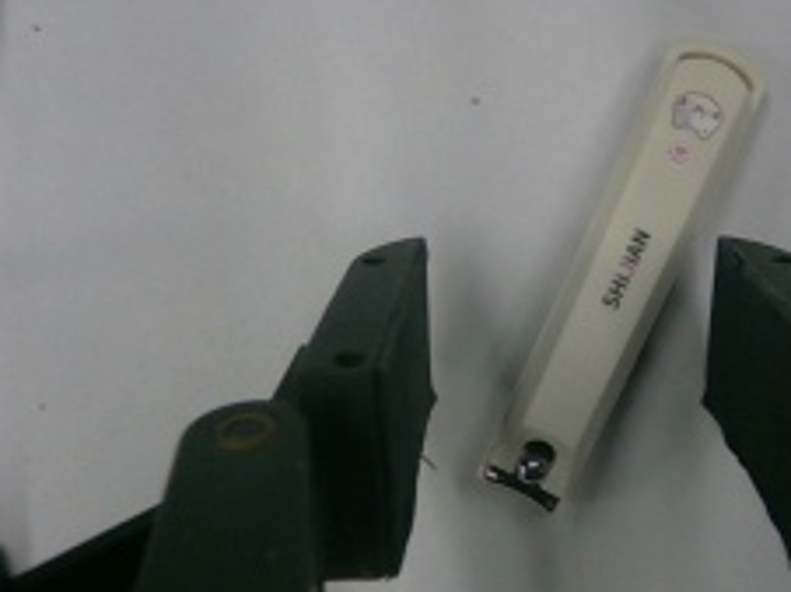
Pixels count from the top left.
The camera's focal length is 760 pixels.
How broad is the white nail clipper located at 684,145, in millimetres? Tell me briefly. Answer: To fit around the white nail clipper located at 684,145, the fingers should spread 13 millimeters.
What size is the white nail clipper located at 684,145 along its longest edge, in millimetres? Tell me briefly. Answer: In real life, the white nail clipper located at 684,145 is about 68 millimeters long.
